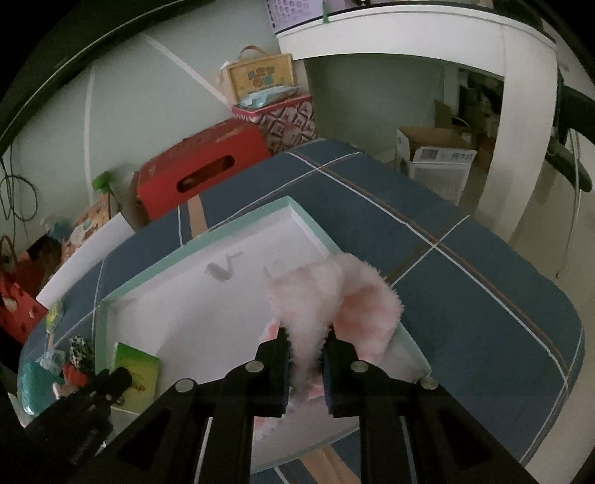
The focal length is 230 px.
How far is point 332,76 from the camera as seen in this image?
703mm

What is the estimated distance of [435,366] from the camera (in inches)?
5.73

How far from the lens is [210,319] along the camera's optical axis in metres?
0.212

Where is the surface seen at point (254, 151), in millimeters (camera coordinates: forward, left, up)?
(507, 115, 271)

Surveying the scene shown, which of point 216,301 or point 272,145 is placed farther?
point 272,145

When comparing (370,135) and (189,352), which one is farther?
(370,135)

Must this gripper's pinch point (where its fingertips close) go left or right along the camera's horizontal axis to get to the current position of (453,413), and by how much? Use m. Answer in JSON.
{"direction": "right", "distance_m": 0.046}

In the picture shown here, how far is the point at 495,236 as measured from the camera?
207 millimetres

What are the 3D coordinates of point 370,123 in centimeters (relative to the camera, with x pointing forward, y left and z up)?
(93.5, -34.2, 68.3)

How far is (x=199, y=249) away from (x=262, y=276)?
91 millimetres

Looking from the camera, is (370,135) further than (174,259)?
Yes

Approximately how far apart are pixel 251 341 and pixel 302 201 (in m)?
0.193

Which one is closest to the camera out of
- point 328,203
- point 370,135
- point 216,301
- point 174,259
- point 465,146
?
point 216,301

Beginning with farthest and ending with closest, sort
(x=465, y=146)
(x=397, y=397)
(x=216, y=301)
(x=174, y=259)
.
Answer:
(x=465, y=146) → (x=174, y=259) → (x=216, y=301) → (x=397, y=397)

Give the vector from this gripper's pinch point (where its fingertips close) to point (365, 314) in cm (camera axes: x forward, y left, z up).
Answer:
(0.5, -3.8, 0.5)

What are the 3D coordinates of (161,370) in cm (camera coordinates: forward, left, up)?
(18.2, 14.2, -11.0)

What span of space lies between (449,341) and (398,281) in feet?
0.238

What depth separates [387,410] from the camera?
0.177ft

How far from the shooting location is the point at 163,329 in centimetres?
21.3

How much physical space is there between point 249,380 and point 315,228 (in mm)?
178

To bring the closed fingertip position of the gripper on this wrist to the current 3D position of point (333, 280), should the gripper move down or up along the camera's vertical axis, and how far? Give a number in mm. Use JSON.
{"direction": "up", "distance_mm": 27}

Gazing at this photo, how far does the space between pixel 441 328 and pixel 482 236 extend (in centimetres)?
13.8

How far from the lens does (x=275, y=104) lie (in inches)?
20.11

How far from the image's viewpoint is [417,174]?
1.668 feet

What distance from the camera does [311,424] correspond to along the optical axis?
0.140m

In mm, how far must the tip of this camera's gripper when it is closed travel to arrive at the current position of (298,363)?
30

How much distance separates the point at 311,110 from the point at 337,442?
0.735 metres
